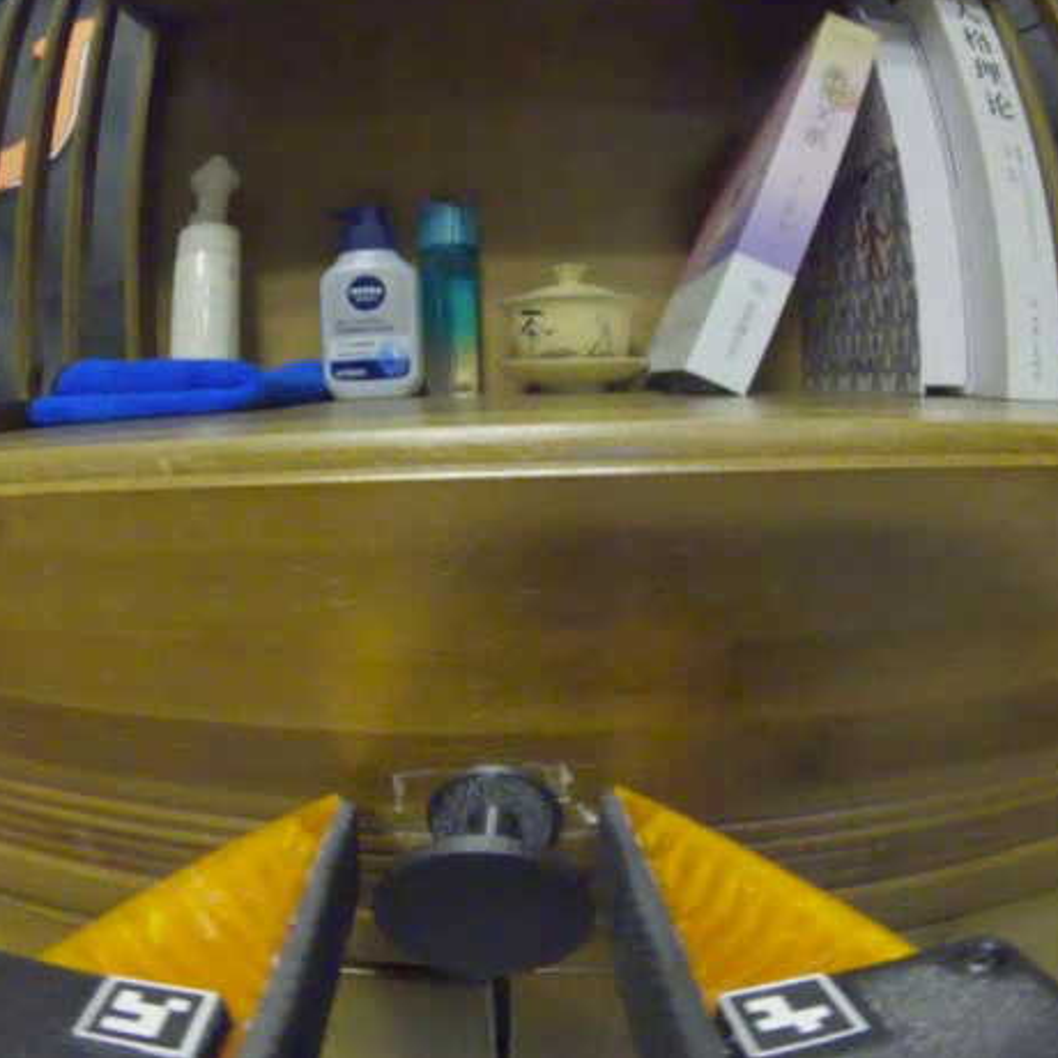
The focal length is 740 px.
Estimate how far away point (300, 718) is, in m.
0.142
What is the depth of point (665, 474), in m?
0.128
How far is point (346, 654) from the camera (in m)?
0.139
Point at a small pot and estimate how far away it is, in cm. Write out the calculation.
Location: (573, 313)
Opposite edges: (507, 315), (627, 307)
Apparent span = sqrt((627 - 507)^2 + (315 - 307)^2) = 120 px
Physical span ≈ 6.6 cm
Depth = focal length * physical span / apparent span = 740 * 6.6 / 120 = 40.7 cm
